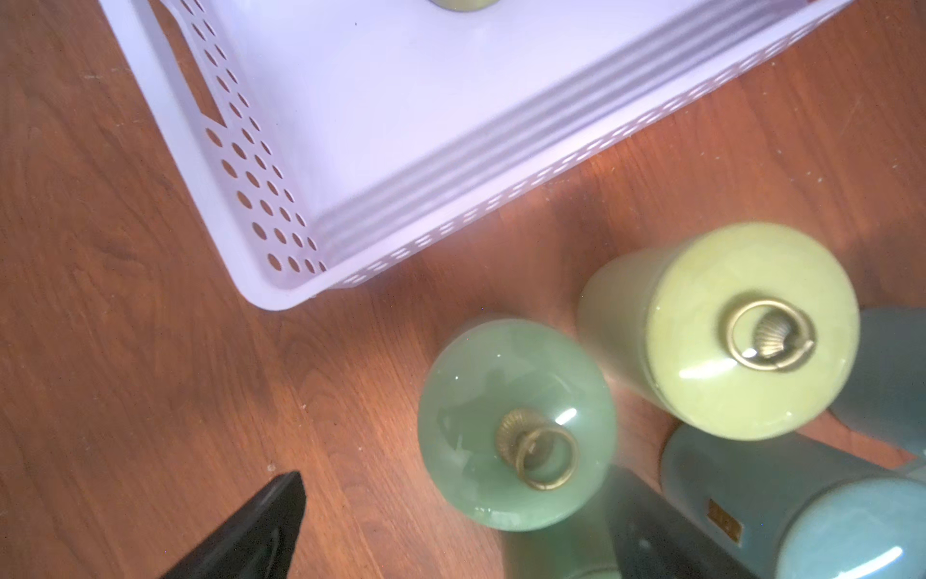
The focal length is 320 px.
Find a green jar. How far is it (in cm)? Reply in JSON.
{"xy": [516, 408], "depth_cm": 11.9}
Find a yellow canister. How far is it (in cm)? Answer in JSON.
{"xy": [718, 322], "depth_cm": 11.6}
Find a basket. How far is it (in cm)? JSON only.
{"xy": [400, 111], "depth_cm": 21.1}
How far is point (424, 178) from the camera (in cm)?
21.1
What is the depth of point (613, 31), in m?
0.205
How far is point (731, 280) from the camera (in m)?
0.116
